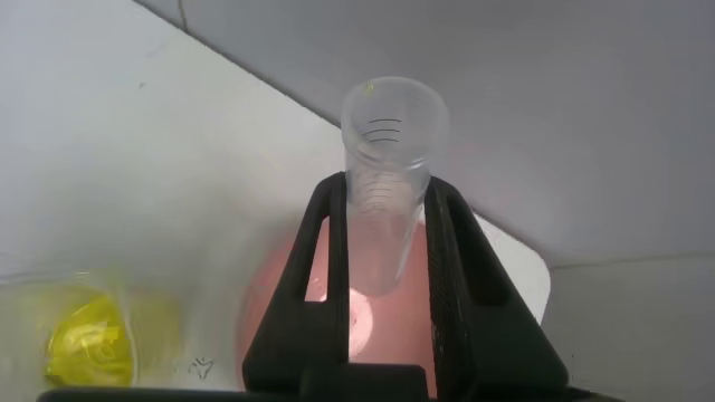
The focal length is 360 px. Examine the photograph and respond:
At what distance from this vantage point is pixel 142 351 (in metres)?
0.228

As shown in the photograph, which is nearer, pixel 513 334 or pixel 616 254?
pixel 513 334

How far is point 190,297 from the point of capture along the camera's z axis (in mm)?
246

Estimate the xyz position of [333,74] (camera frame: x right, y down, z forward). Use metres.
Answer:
(-0.015, -0.093, 0.258)

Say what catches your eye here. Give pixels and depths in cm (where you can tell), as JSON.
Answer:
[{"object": "tube", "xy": [385, 166]}, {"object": "bowl", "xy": [404, 324], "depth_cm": 26.3}]

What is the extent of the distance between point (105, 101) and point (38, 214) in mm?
91

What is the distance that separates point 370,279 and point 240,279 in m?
0.132

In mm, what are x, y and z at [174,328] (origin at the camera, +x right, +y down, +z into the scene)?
(-119, 82, 238)

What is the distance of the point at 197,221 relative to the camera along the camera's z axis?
0.854 ft

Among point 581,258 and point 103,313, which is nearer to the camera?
point 103,313

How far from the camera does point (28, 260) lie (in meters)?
0.226

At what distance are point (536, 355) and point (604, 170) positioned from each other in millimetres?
194

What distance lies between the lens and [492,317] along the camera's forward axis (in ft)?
0.252

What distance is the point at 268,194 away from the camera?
0.915 ft

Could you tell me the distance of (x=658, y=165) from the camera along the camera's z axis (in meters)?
0.197

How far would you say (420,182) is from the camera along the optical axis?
0.113 metres

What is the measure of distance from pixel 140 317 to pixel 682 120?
0.321m

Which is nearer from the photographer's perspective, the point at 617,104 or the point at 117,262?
the point at 617,104
